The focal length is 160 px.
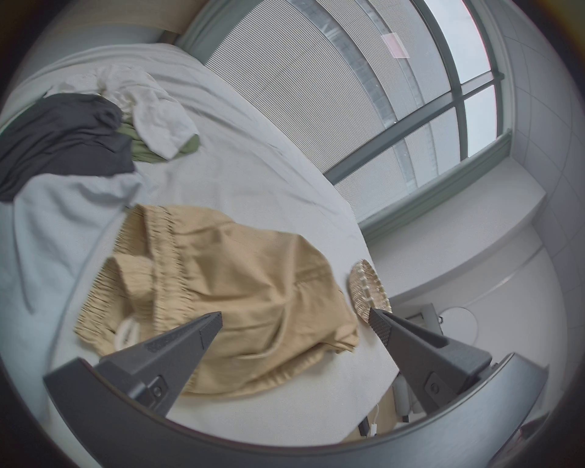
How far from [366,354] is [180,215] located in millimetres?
591

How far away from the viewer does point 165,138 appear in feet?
0.692

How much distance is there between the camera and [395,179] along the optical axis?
4.570 feet

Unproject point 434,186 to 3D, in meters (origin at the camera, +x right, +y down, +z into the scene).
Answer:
(1.549, -0.511, 1.304)

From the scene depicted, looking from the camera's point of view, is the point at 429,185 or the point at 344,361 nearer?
the point at 344,361

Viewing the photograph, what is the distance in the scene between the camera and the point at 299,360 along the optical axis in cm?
19.7

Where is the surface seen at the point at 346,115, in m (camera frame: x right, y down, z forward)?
(0.438, -0.941, 1.037)

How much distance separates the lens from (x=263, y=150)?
53.8 cm

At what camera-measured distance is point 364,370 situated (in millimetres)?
341

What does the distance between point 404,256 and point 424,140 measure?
1271mm

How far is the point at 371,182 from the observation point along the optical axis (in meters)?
1.420

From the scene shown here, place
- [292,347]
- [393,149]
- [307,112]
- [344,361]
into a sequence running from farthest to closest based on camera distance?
[393,149]
[307,112]
[344,361]
[292,347]

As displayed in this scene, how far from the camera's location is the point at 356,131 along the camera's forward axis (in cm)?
114.3

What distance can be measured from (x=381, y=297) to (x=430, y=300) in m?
1.845

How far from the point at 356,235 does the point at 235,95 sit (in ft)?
3.835

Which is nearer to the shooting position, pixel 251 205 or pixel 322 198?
pixel 251 205

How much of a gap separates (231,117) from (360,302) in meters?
0.777

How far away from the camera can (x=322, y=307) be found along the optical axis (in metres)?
0.200

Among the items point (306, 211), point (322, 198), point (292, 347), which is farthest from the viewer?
point (322, 198)

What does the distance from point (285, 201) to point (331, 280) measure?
0.319 m

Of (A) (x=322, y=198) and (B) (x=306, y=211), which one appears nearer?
(B) (x=306, y=211)

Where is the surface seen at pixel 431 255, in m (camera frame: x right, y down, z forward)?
(1.579, 0.247, 1.405)

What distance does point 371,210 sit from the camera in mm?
1699
